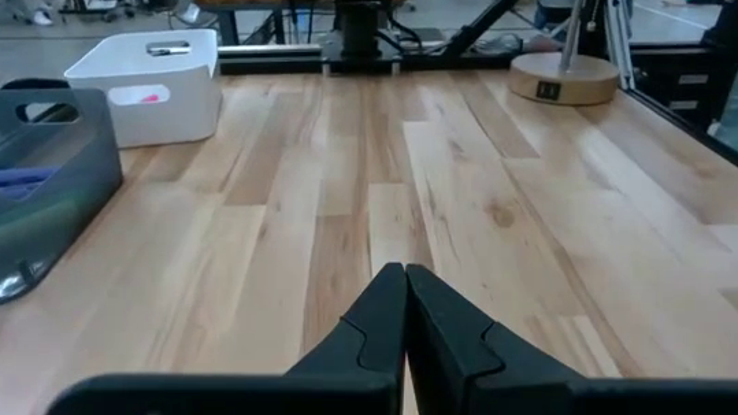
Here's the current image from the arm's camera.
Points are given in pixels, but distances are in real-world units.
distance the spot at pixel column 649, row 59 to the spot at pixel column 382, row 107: 0.464 metres
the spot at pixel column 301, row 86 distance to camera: 0.647 metres
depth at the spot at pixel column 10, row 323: 0.275 metres
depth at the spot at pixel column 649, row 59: 0.704 metres
